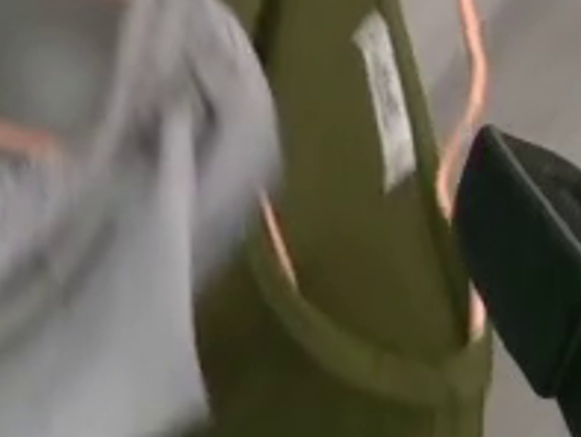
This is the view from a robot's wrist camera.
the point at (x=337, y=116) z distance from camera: 36 cm
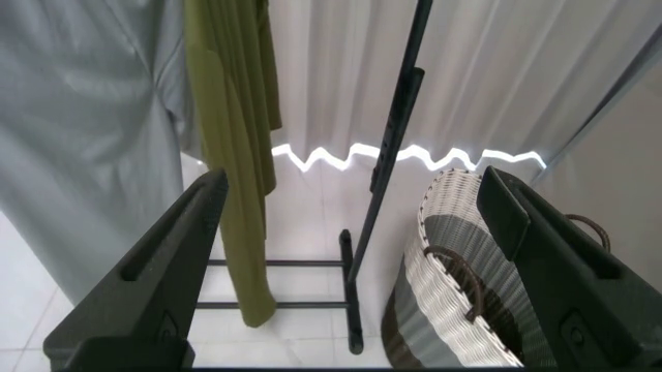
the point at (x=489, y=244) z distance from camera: 86 cm
